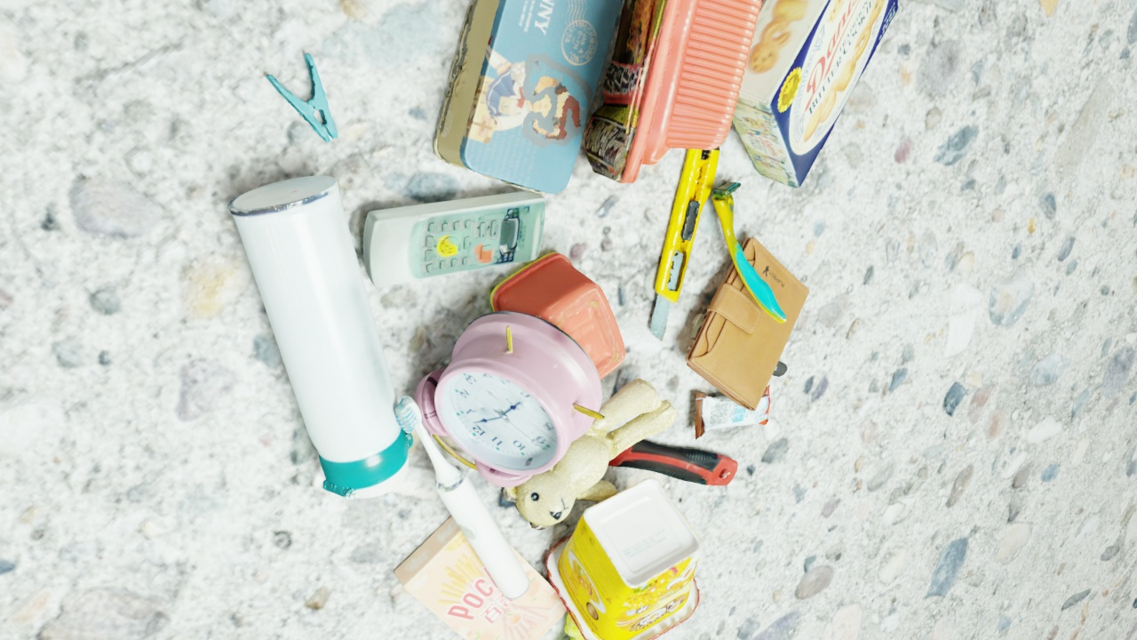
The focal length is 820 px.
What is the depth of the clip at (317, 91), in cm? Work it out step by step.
Edges: (265, 76), (337, 137)
Actual size across the line of sight: about 6.0 cm
Apparent size = sqrt((337 - 265)^2 + (137 - 76)^2) = 94 px
Distance = focal length * actual size / apparent size = 820 * 6.0 / 94 = 52.3 cm
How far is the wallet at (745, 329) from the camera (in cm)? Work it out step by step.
Edges: (780, 262), (716, 389)
Actual size across the line of sight: about 13.1 cm
Apparent size = sqrt((780 - 716)^2 + (389 - 262)^2) = 142 px
Distance = focal length * actual size / apparent size = 820 * 13.1 / 142 = 75.6 cm
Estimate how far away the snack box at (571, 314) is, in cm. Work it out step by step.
Edges: (501, 282), (624, 359)
Actual size across the line of sight: about 11.3 cm
Apparent size = sqrt((624 - 501)^2 + (359 - 282)^2) = 145 px
Distance = focal length * actual size / apparent size = 820 * 11.3 / 145 = 63.9 cm
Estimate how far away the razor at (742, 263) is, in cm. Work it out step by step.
Edges: (729, 182), (779, 322)
Actual size across the line of sight: about 12.9 cm
Apparent size = sqrt((779 - 729)^2 + (322 - 182)^2) = 149 px
Distance = focal length * actual size / apparent size = 820 * 12.9 / 149 = 71.0 cm
